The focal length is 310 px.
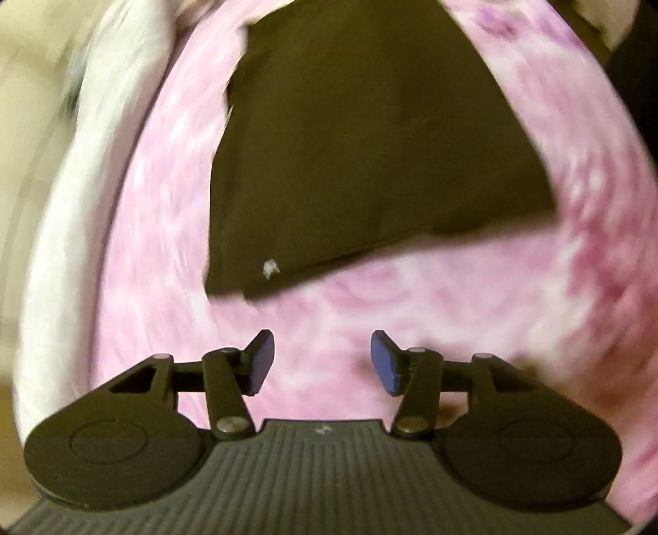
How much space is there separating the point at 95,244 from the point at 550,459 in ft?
2.276

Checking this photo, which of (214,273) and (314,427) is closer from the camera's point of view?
(314,427)

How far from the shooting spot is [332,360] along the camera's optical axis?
21.7 centimetres

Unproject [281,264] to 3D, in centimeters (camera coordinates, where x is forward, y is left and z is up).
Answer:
(25.6, 3.8, 0.3)

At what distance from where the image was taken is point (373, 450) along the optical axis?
0.054 metres

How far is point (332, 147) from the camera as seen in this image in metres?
0.251

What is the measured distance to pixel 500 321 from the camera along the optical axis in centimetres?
16.3

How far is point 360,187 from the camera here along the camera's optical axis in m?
0.227

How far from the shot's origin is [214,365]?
0.289 feet

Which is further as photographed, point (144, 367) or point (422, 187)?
point (422, 187)

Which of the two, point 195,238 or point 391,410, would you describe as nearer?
point 391,410

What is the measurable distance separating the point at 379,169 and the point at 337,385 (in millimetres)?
164

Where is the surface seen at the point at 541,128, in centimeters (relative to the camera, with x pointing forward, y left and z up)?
(16.5, -15.9, 10.3)

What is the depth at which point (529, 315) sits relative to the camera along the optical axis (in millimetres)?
154

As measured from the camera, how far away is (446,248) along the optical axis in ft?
0.632

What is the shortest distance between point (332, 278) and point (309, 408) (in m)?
0.103

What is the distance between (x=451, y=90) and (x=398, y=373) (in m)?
0.223

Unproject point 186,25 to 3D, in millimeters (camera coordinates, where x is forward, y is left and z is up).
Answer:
(708, 480, 832)

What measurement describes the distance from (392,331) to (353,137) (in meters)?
0.160

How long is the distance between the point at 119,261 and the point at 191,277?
26.2 cm

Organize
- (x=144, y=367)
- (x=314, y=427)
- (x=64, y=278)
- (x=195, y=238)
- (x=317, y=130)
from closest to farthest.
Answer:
(x=314, y=427) < (x=144, y=367) < (x=317, y=130) < (x=195, y=238) < (x=64, y=278)

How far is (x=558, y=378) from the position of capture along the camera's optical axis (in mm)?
135

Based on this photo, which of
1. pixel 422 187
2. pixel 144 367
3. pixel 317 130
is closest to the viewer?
pixel 144 367
